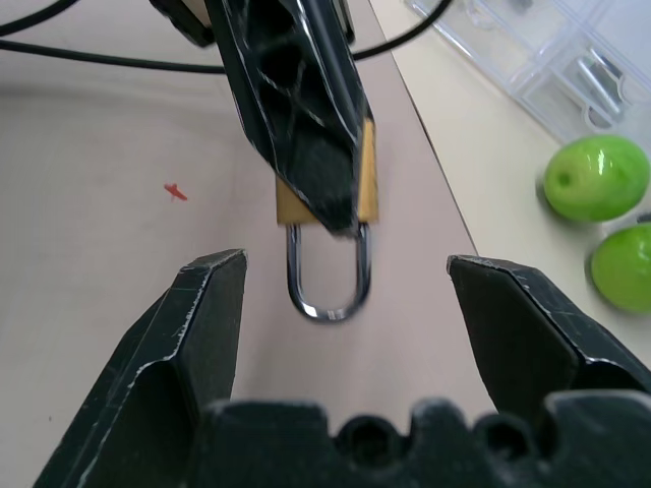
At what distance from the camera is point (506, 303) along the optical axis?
0.076 metres

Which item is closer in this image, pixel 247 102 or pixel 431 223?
pixel 247 102

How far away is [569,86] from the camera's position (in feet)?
1.223

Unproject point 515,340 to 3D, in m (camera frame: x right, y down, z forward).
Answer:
(0.036, 0.018, 0.073)

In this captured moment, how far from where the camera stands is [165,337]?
62mm

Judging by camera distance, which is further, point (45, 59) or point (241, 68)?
point (45, 59)

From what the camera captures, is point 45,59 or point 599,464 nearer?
point 599,464

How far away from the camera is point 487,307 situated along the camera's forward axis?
0.276 ft

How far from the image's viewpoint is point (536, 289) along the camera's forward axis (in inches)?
2.79

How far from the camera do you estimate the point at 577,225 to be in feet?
1.175

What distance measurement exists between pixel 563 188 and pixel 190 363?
1.152ft

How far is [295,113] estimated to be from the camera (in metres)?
0.086

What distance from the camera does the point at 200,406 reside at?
0.065 metres

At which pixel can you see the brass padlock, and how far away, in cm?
[293,208], 9.3 cm

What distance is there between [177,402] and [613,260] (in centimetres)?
35.7

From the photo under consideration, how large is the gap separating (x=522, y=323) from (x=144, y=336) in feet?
0.208

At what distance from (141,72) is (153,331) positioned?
0.257 metres

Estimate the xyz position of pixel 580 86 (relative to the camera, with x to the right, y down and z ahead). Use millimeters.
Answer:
(238, -144, 368)
